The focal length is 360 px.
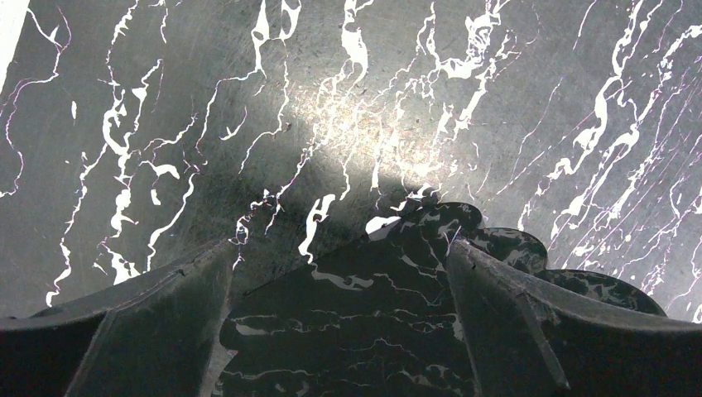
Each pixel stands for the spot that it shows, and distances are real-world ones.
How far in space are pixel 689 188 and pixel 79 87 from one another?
0.522 m

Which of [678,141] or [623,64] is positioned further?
[678,141]

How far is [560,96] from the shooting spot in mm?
289

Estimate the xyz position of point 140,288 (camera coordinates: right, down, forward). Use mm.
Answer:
(-50, 21, 86)

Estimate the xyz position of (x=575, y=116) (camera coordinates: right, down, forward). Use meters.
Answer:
(0.194, -0.072, 0.297)

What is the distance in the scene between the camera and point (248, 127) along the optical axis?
9.52 inches

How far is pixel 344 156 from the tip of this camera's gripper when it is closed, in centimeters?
12.4

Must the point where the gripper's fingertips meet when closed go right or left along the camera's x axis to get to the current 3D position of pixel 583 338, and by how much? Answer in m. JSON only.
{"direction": "right", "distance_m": 0.050}

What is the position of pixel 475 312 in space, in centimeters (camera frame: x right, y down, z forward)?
(4.5, 3.8, 12.2)

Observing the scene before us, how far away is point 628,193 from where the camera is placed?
33.3 cm

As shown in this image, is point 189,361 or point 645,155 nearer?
point 189,361

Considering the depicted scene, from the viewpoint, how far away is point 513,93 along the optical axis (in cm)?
27.8

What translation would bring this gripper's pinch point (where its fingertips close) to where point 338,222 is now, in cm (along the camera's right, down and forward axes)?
(-0.3, -0.2, 12.6)

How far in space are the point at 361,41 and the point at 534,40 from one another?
137 mm

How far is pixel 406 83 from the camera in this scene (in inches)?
10.15

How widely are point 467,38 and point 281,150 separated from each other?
15.7 cm

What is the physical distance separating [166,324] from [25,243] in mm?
218

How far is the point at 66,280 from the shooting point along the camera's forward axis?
24.2cm

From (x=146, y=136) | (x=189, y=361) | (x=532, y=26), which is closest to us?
(x=189, y=361)

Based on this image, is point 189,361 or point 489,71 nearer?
point 189,361

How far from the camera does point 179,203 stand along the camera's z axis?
0.804ft

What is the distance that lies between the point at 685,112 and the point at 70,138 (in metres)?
0.494

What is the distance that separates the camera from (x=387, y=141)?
26.6 centimetres

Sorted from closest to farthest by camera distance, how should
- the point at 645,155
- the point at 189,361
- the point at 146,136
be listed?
the point at 189,361 < the point at 146,136 < the point at 645,155

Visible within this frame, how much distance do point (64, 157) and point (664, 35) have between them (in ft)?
1.518

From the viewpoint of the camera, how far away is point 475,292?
0.122 meters

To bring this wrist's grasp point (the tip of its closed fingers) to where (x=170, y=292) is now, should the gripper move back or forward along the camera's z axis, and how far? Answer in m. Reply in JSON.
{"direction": "back", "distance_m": 0.060}
